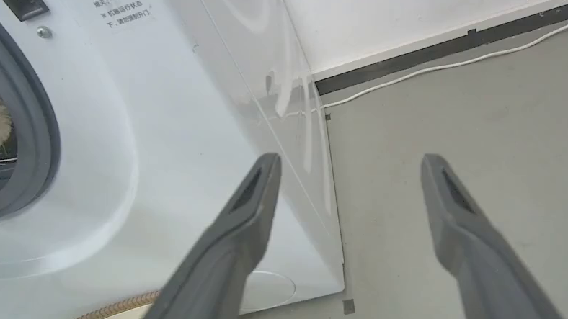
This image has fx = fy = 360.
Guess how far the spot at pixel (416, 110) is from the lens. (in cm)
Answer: around 72.8 cm
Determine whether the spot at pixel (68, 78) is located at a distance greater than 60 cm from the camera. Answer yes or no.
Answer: no
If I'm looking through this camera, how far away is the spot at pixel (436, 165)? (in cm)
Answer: around 9.6 cm
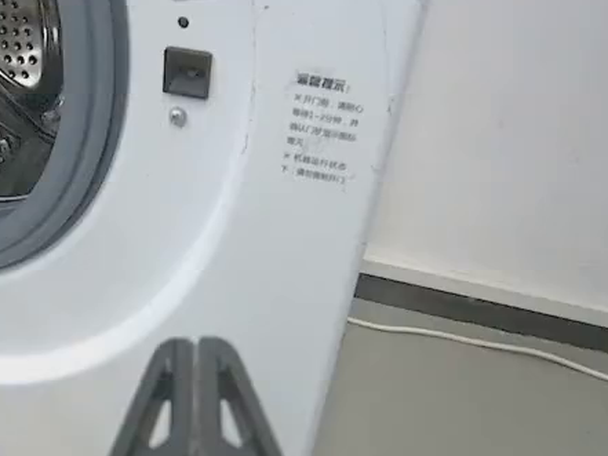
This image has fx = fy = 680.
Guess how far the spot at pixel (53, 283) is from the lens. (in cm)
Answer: around 40.2 cm
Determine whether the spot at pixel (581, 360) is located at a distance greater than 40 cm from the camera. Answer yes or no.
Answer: yes
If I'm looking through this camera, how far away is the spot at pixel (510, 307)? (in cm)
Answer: around 94.2 cm
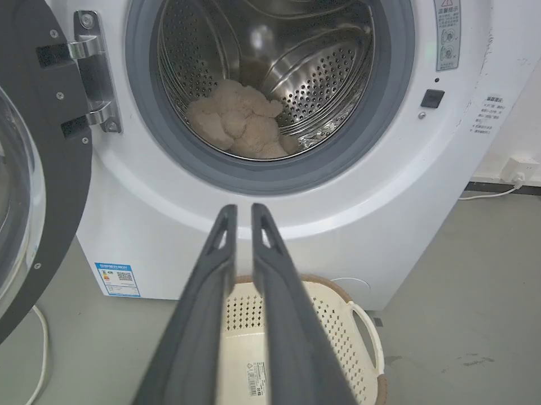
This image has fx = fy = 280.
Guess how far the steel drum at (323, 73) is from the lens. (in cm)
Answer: around 64.7 cm
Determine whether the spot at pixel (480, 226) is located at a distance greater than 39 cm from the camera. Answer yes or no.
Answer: yes
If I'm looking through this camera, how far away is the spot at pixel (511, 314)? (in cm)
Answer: around 68.4 cm
